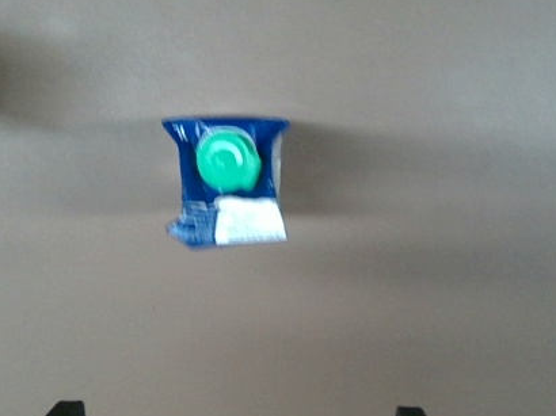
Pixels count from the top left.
1. How wide does the hand have to open to take the green cap @ (x=229, y=161)?
1: 34mm 2: 8mm 3: 17mm 4: 71mm
1
